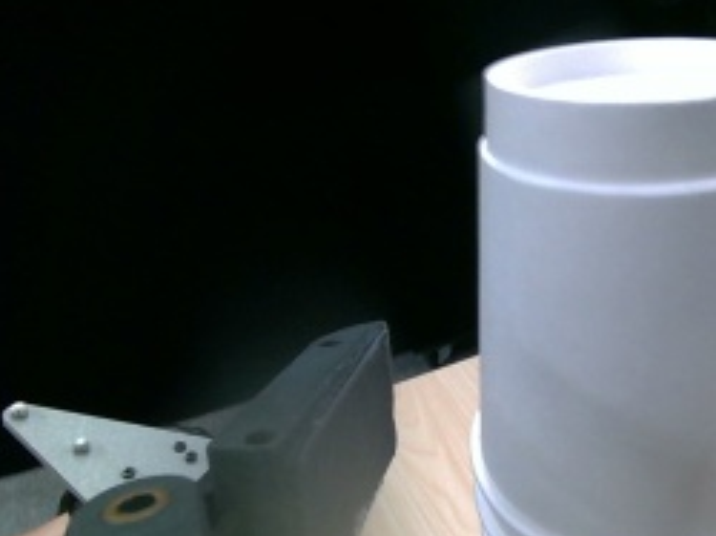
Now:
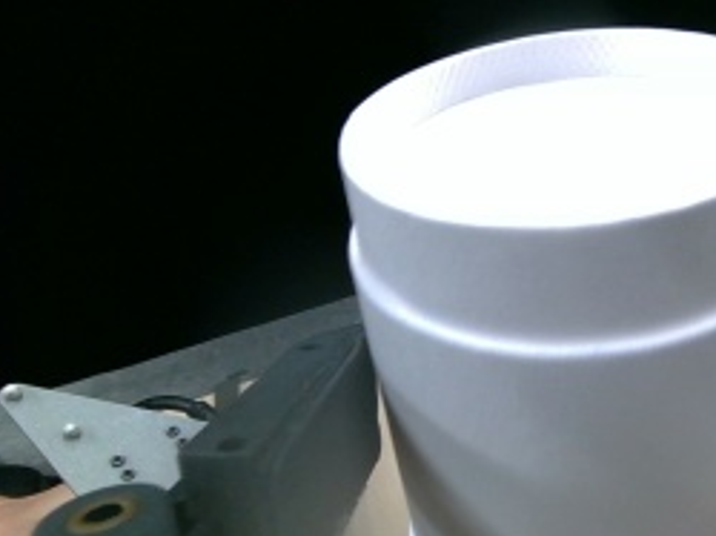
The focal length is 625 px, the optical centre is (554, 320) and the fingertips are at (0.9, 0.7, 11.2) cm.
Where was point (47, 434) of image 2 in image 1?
[57, 449]
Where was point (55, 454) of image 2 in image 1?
[67, 468]
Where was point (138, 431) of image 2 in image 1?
[147, 446]
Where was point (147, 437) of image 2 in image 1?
[155, 451]
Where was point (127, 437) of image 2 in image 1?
[136, 451]
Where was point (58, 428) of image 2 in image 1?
[68, 443]
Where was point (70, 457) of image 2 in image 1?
[80, 470]
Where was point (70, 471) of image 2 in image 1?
[81, 483]
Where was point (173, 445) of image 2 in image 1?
[181, 459]
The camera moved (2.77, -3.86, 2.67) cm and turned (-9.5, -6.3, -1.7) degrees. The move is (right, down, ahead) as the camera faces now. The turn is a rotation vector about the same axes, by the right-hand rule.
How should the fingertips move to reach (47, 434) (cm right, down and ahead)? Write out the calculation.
Same point in image 1: (57, 449)
Lens distortion: small
Corrected for the turn = (57, 449) rotated by (9.5, 6.3, 1.7) degrees = (166, 326)
Disparity in x = 166 − 47 = 119 px
Pixels from centre = 166 − 554 = -388 px
Depth = (focal length × move right − pixels from centre × move ahead) ÷ disparity = (625 × 2.77 − (-388) × 2.67) ÷ 119 = (1731.25 − (-1035.96)) ÷ 119 = 2767.21 ÷ 119 = 23.3 cm
Right of the camera ≈ -19.1 cm
Down from the camera ≈ 4.3 cm
From the fingertips = (right, down, depth) − fingertips = (-19.1, 4.3, 23.3) − (0.9, 0.7, 11.2) = (-20.0, 3.6, 12.1) cm
Would closing now pinch that exact spot? no
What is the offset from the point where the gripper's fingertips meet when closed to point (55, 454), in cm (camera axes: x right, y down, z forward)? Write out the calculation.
Same point in image 1: (67, 468)
Lens distortion: small
Corrected for the turn = (67, 468) rotated by (9.5, 6.3, 1.7) degrees = (176, 343)
Disparity in x = 176 − 55 = 121 px
Pixels from centre = 176 − 554 = -378 px
Depth = (focal length × move right − pixels from centre × move ahead) ÷ disparity = (625 × 2.77 − (-378) × 2.67) ÷ 121 = (1731.25 − (-1009.26)) ÷ 121 = 2740.51 ÷ 121 = 22.6 cm
Right of the camera ≈ -18.3 cm
Down from the camera ≈ 4.9 cm
From the fingertips = (right, down, depth) − fingertips = (-18.3, 4.9, 22.6) − (0.9, 0.7, 11.2) = (-19.2, 4.2, 11.4) cm
Would closing now pinch that exact spot? no
